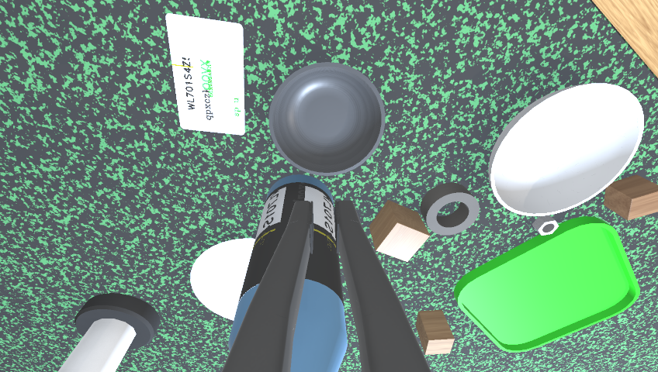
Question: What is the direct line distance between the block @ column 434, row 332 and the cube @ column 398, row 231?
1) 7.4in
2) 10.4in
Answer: 1

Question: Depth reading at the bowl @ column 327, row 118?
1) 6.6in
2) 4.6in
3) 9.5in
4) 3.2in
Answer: 3

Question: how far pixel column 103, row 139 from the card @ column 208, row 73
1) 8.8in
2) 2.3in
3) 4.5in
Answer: 3

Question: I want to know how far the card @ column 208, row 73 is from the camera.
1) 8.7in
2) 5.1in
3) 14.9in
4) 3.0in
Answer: 1

